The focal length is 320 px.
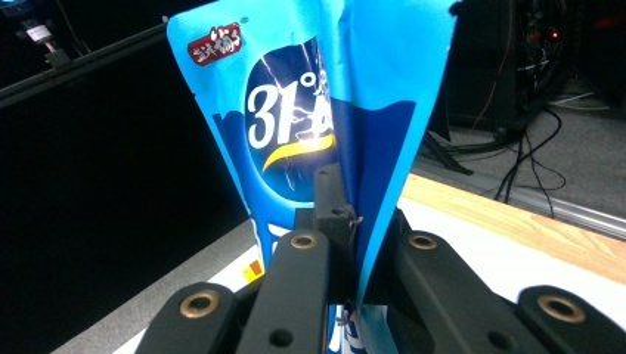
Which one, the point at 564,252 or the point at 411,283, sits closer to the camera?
the point at 411,283

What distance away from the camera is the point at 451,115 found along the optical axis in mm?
1649

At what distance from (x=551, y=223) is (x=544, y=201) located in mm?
966

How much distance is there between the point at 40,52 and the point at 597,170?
190.6 centimetres

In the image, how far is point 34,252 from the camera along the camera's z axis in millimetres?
967

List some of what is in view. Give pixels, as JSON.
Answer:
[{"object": "blue snack bag", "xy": [296, 126]}]

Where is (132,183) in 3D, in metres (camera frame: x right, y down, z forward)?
(-0.598, 0.023, 1.060)

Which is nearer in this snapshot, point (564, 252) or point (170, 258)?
point (564, 252)

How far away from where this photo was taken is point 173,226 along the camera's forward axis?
1203 millimetres

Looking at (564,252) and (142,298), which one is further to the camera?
(142,298)

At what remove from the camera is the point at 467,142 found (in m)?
1.62

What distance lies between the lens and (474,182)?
1.44m

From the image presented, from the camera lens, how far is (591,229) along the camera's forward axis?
107.2cm

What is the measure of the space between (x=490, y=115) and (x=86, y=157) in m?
1.65

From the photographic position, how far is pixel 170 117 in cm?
105.6

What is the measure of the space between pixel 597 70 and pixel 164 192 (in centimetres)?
196.4

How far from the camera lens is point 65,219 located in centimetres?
98.3

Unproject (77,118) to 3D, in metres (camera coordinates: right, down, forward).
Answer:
(-0.671, -0.166, 0.909)
